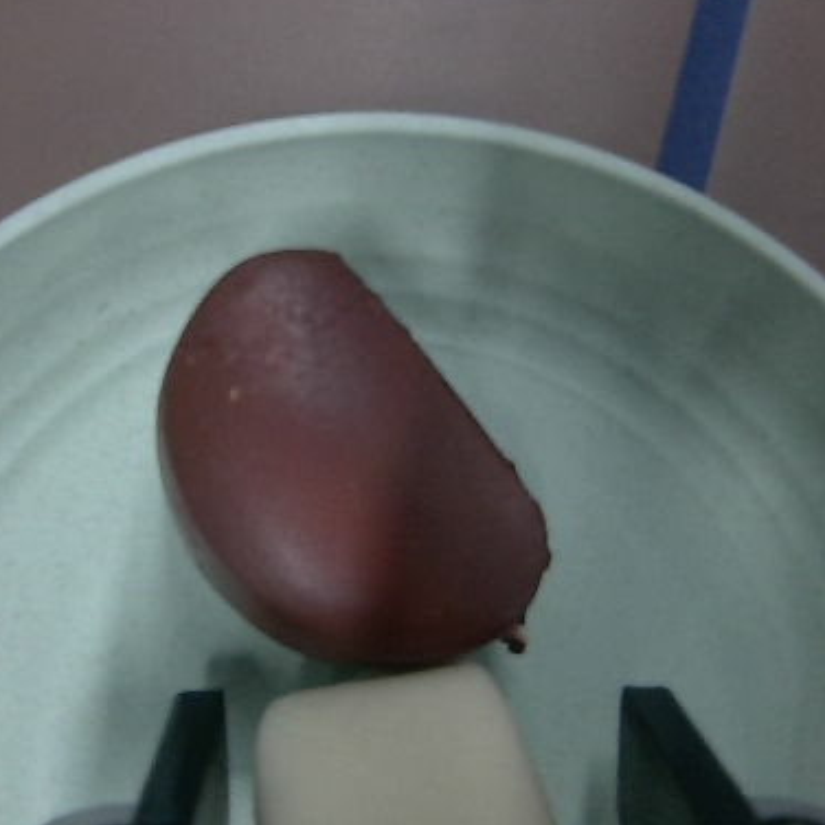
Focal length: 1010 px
<question>what depth is the dark reddish-brown bun seen at (336, 472) at
Report lengths in inches.</question>
<answer>5.2</answer>
<question>Hey, how wide's the dark reddish-brown bun seen at (336, 472)? Report lengths in inches.</question>
<answer>2.3</answer>
<question>Taking depth into account, what's the distance between the cream-white bun seen at (393, 790) and the dark reddish-brown bun seen at (336, 472)? Report lengths in inches.</question>
<answer>1.5</answer>
